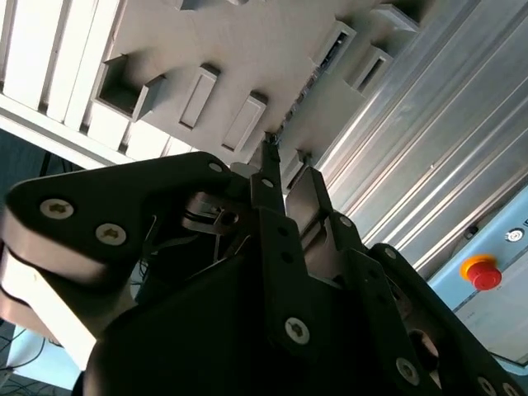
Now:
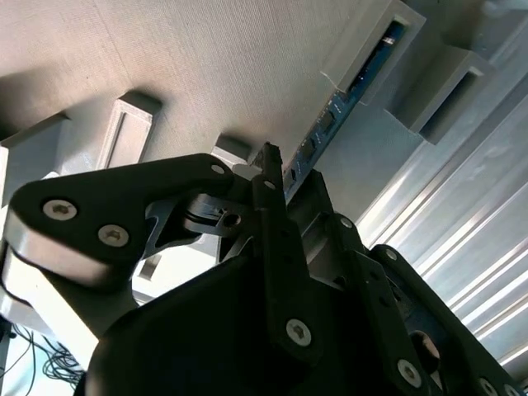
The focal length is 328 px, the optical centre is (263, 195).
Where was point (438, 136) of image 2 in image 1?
[366, 92]
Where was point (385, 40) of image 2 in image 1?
[338, 41]
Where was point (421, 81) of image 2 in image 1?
[360, 64]
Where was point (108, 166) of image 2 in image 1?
[186, 105]
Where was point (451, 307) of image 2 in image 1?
[389, 217]
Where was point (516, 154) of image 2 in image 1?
[418, 110]
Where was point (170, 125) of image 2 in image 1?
[223, 84]
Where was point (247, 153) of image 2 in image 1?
[265, 101]
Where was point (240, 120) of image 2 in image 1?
[262, 82]
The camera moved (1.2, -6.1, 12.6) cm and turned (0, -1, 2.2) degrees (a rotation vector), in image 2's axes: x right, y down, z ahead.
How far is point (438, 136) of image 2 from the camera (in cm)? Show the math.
Match in image 1: (366, 92)
Lens distortion: small
Without the rotation = (366, 92) rotated by (0, 1, -2.2) degrees = (368, 87)
Shift in x = 368 − 438 = -70 px
Pixels from centre = 368 − 263 = 105 px
Depth = (focal length × move right − pixels from centre × move ahead) / shift = (328 × 1.2 − 105 × 12.6) / (-70) = (393.6 − 1323) / (-70) = -929.4 / (-70) = 13.3 cm
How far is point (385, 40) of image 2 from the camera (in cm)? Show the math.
Match in image 1: (338, 41)
Lens distortion: small
Without the rotation = (338, 41) rotated by (0, 1, -2.2) degrees = (338, 37)
Shift in x = 338 − 385 = -47 px
Pixels from centre = 338 − 263 = 75 px
Depth = (focal length × move right − pixels from centre × move ahead) / shift = (328 × 1.2 − 75 × 12.6) / (-47) = (393.6 − 945) / (-47) = -551.4 / (-47) = 11.7 cm
